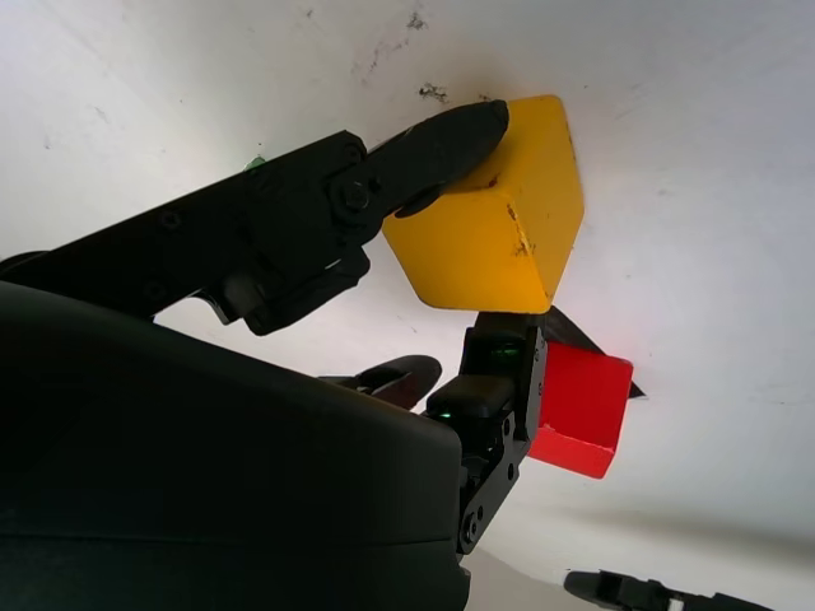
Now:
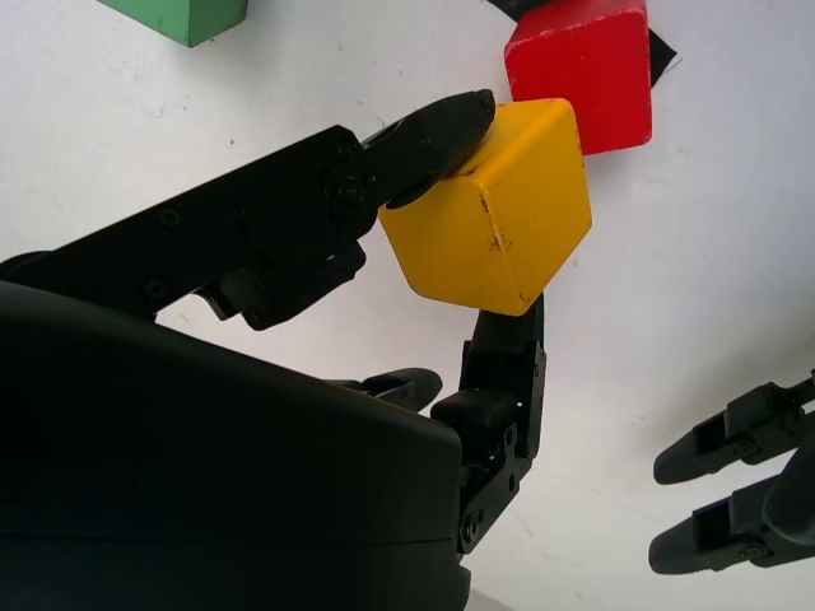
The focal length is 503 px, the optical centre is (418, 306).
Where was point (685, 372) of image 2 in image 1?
[603, 497]
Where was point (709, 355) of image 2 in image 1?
[622, 497]
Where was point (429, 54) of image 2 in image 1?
[463, 325]
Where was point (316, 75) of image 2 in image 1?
[364, 297]
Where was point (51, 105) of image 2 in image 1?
[106, 210]
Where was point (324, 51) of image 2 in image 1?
[374, 291]
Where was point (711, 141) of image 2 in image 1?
[656, 432]
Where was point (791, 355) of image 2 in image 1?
[675, 516]
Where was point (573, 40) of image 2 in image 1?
[566, 441]
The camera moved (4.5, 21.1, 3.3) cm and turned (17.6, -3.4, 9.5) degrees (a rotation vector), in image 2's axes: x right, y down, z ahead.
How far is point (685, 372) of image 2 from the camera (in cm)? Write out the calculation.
In image 1: (603, 497)
Lens distortion: small
Corrected for the turn = (603, 497) rotated by (-17.6, 3.4, -9.5) degrees = (726, 666)
Disparity in y = 666 - 372 = 294 px
Pixels from centre = 666 - 306 = 360 px
Depth = (focal length × move down - pixels from centre × move ahead) / disparity = (503 × 21.1 - 360 × 3.3) / 294 = (10613.3 - 1188) / 294 = 9425.3 / 294 = 32.1 cm
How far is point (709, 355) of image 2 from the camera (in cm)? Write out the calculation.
In image 1: (622, 497)
Lens distortion: small
Corrected for the turn = (622, 497) rotated by (-17.6, 3.4, -9.5) degrees = (749, 663)
Disparity in y = 663 - 355 = 308 px
Pixels from centre = 663 - 306 = 357 px
Depth = (focal length × move down - pixels from centre × move ahead) / disparity = (503 × 21.1 - 357 × 3.3) / 308 = (10613.3 - 1178.1) / 308 = 9435.2 / 308 = 30.6 cm
